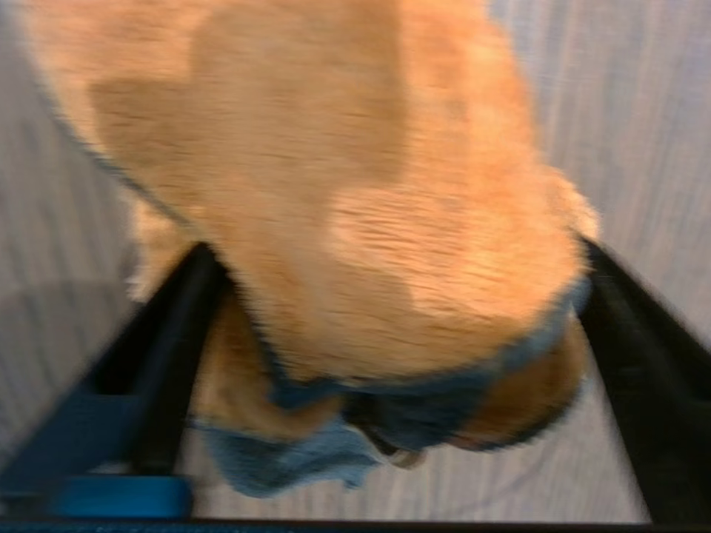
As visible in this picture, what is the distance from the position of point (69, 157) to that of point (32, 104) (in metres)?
0.01

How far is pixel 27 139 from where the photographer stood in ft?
0.36

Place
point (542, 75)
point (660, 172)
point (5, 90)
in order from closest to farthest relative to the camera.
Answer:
1. point (5, 90)
2. point (542, 75)
3. point (660, 172)

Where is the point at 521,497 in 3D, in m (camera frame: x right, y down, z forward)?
(0.073, 0.102, 0.207)

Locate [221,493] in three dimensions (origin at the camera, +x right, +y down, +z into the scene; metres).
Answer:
(-0.043, 0.072, 0.150)

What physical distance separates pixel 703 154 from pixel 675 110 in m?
0.02

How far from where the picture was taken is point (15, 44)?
0.10 metres

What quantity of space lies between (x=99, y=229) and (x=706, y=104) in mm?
181

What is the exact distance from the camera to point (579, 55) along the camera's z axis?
128 mm

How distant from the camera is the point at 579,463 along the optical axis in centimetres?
20.3

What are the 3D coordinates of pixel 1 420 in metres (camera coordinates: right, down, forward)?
(-0.108, 0.047, 0.142)

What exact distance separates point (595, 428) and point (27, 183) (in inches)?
8.47

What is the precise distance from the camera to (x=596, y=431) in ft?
0.64

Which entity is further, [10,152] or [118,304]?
[118,304]

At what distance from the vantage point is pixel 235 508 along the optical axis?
15.2cm

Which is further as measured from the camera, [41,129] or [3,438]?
[3,438]

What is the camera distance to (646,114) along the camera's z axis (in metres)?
0.14

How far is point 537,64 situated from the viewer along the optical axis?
0.13 meters

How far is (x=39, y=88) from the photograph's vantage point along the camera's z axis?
10.7 centimetres

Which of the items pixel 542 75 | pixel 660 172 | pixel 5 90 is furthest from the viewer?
pixel 660 172

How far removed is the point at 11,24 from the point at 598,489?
0.872 feet

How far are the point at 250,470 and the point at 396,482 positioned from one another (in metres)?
0.10

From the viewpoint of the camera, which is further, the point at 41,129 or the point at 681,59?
the point at 681,59
